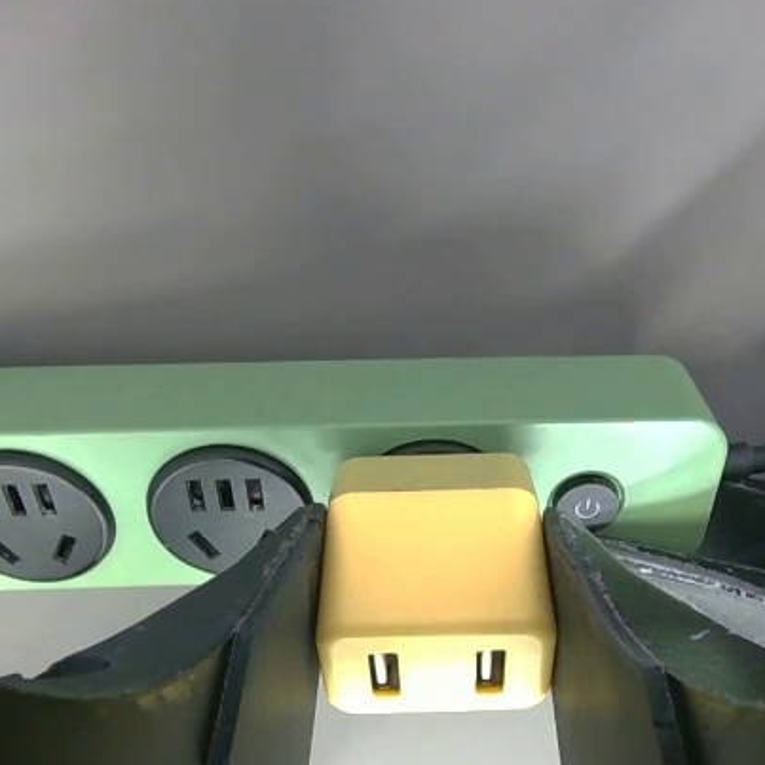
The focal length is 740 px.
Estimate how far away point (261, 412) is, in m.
0.159
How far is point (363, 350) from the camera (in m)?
0.208
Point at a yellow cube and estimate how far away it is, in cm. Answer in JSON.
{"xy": [431, 579], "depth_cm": 12.7}
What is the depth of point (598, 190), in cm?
19.9
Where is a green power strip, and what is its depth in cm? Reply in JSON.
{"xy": [194, 422], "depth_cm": 15.6}
